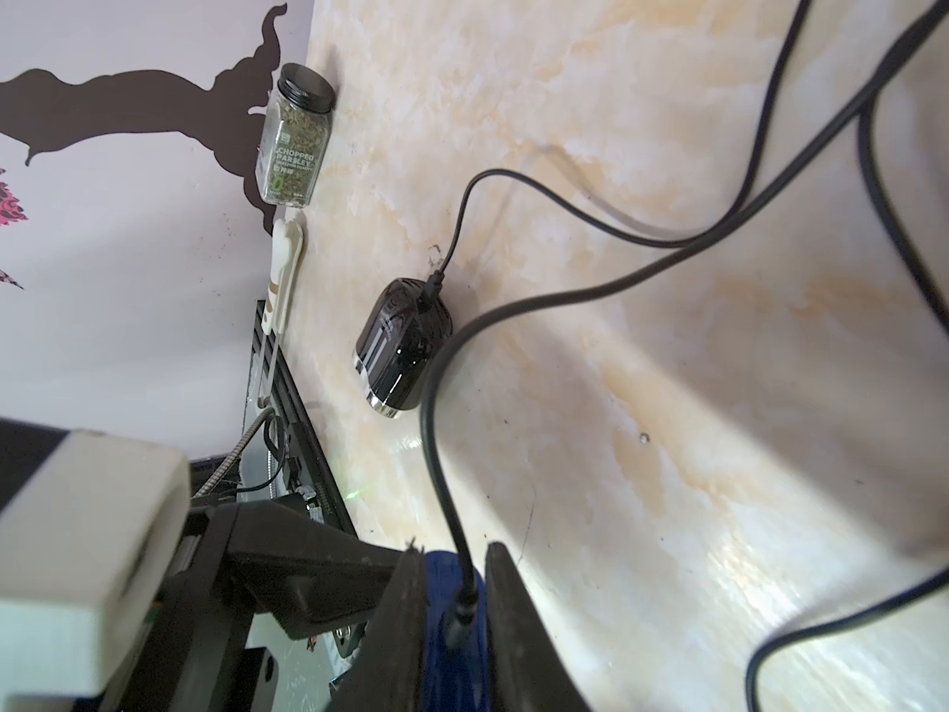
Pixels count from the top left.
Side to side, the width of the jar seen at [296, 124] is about 0.05 m.
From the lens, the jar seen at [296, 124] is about 0.33 m away.
